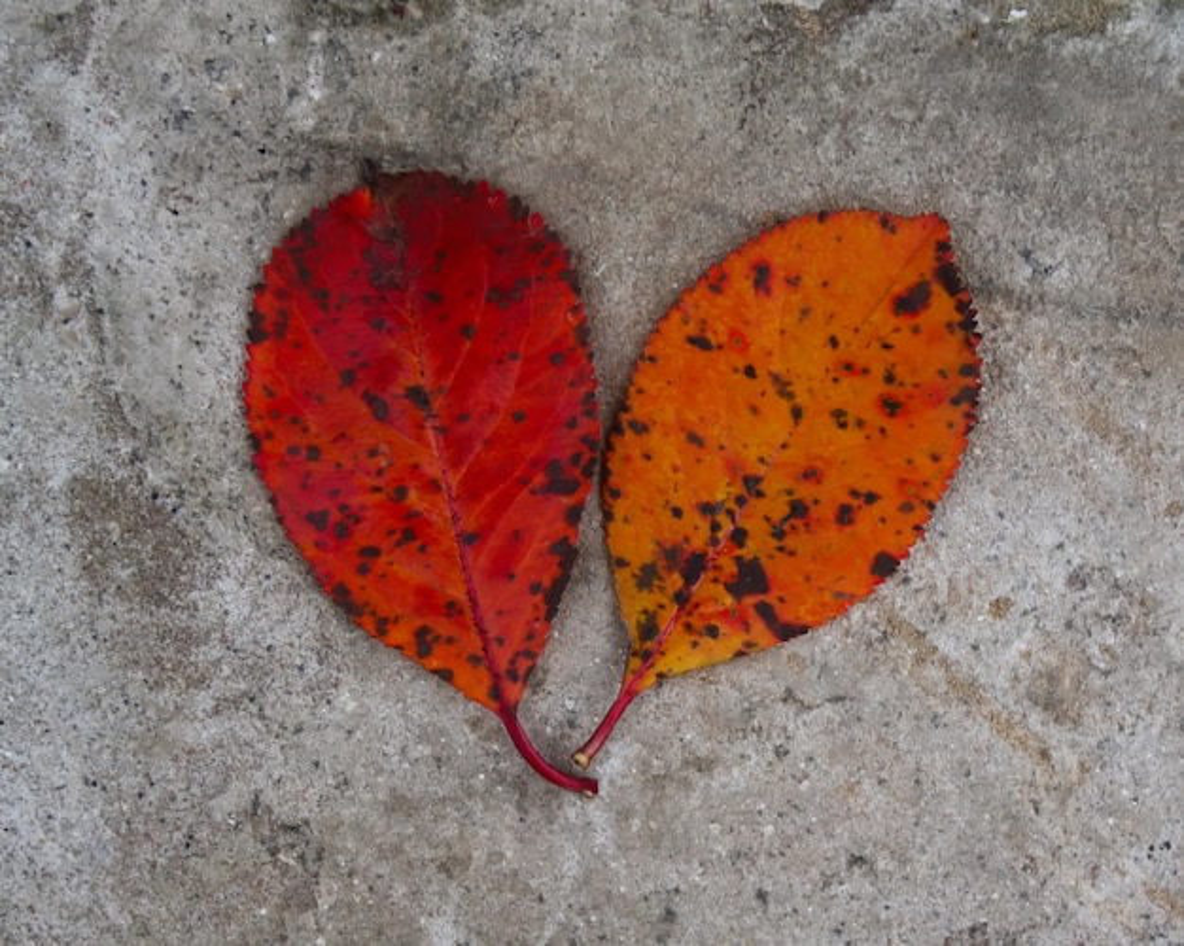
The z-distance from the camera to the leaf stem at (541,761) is 0.204 m.
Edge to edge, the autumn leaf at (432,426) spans 0.038 m.
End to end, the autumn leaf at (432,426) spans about 0.069 m.
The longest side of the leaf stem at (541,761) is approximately 0.014 m.
